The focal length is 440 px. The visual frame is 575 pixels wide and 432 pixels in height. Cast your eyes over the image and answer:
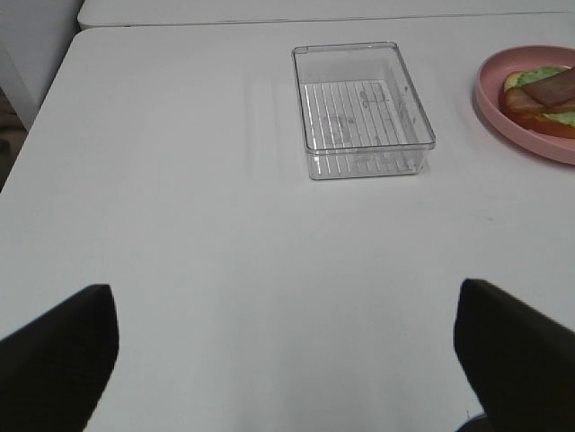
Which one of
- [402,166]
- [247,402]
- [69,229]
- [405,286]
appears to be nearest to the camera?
[247,402]

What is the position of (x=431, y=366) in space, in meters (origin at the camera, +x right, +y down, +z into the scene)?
(0.115, 0.134, 0.351)

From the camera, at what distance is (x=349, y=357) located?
14.00 inches

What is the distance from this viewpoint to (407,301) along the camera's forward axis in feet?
1.272

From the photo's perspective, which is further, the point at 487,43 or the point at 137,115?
the point at 487,43

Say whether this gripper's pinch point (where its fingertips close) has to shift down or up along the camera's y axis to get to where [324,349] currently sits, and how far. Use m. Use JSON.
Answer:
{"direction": "down", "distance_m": 0.092}

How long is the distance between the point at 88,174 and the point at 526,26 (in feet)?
2.149

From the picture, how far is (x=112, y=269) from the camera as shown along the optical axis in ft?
1.343

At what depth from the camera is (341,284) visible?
398 mm

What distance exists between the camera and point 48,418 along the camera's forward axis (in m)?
0.088

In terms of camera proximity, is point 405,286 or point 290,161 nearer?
point 405,286

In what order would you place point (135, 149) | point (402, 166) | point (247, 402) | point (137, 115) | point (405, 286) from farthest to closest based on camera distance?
1. point (137, 115)
2. point (135, 149)
3. point (402, 166)
4. point (405, 286)
5. point (247, 402)

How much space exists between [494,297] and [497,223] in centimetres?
37.5

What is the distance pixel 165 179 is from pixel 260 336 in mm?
208

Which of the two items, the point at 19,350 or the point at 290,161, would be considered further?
the point at 290,161

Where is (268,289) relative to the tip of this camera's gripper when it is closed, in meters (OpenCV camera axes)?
(-0.016, 0.051, 0.275)

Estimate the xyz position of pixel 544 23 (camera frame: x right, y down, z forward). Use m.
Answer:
(0.396, -0.264, 0.686)

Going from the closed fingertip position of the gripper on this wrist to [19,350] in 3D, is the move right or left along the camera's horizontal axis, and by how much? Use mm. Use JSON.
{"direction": "left", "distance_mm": 50}

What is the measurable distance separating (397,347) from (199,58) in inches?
18.37

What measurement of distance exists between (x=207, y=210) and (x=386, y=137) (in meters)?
0.229

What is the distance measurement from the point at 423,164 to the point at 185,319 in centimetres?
30.2

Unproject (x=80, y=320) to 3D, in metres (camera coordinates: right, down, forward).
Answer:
(-0.046, 0.028, 0.100)

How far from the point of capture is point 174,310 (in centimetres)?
38.4

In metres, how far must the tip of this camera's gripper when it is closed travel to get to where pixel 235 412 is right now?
0.248

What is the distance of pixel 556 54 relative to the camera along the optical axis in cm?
59.0

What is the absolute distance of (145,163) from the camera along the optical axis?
498mm

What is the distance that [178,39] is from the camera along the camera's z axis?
0.662m
